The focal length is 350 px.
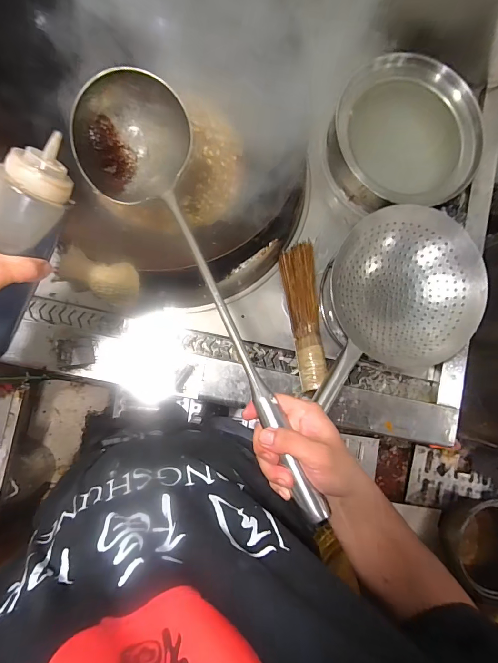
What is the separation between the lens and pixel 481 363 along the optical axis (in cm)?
85.7

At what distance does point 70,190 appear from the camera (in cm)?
35.3

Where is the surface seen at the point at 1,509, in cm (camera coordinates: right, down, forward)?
(-72.2, 52.2, 95.7)

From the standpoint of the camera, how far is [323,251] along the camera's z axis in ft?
2.43

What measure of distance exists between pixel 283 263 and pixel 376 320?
22.8 cm

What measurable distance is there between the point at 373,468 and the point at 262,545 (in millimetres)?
1381

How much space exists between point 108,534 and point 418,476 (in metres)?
1.60

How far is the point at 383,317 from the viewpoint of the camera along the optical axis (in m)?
0.73

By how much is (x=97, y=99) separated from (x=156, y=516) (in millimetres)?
462

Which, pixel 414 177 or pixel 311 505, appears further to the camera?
pixel 414 177

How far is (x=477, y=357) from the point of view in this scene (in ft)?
2.83

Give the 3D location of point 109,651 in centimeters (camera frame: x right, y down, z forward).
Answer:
(-8.5, 19.5, 19.5)

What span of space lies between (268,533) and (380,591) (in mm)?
137

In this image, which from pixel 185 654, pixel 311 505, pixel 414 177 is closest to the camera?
pixel 185 654

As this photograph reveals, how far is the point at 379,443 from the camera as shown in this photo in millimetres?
1546

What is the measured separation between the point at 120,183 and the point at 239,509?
1.396 feet

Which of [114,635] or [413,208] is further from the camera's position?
[413,208]

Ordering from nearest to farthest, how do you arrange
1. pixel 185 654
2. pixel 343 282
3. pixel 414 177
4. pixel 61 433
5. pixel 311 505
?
pixel 185 654 → pixel 311 505 → pixel 343 282 → pixel 414 177 → pixel 61 433

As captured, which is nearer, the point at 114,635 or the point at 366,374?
the point at 114,635

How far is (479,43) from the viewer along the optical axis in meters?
0.81

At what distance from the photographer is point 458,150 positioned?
74.6 cm

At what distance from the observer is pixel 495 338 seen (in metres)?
0.81

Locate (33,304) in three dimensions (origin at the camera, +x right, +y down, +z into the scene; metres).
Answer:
(-0.408, -0.050, 0.648)
